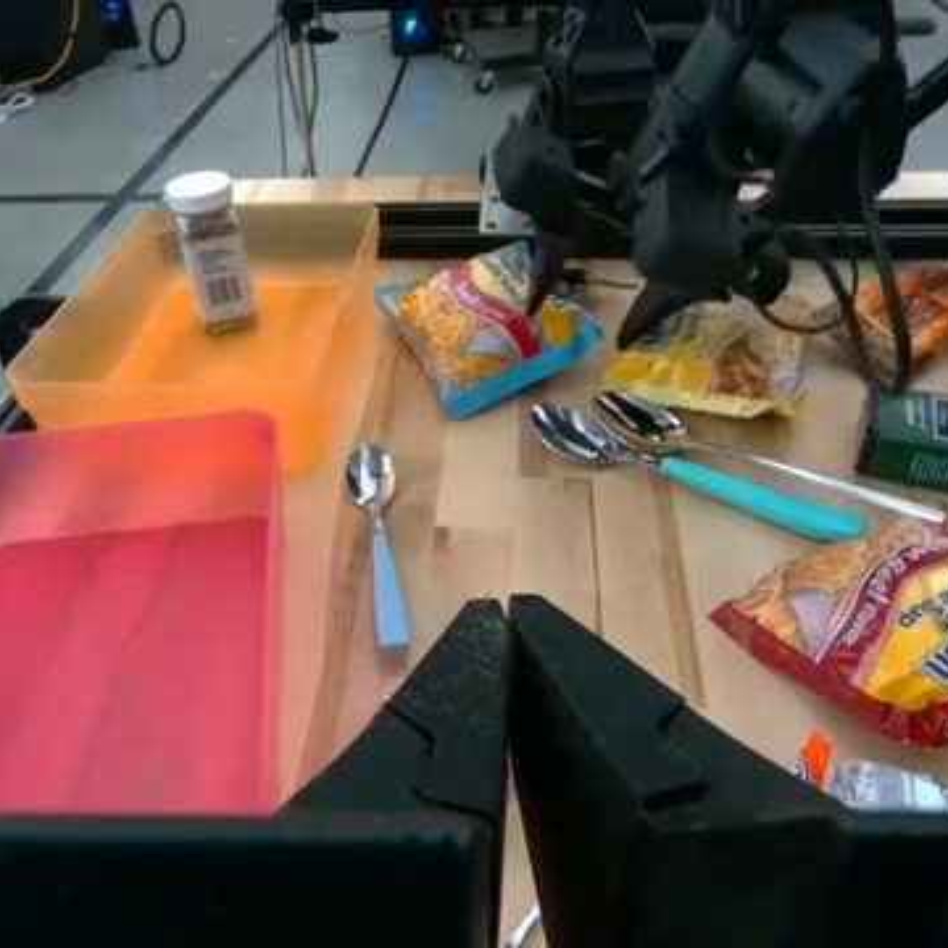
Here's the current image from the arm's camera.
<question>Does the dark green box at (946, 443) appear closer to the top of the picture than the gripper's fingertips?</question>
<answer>Yes</answer>
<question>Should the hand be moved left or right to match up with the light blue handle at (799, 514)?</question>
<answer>Right</answer>
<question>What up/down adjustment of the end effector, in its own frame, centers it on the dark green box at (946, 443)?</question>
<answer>Down 8.1 cm</answer>
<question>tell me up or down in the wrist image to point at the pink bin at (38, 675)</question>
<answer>Down</answer>
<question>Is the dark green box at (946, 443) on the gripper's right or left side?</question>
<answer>Right</answer>
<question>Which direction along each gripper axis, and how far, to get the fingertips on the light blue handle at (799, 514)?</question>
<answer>Right 18.6 cm, down 11.4 cm, forward 31.9 cm</answer>
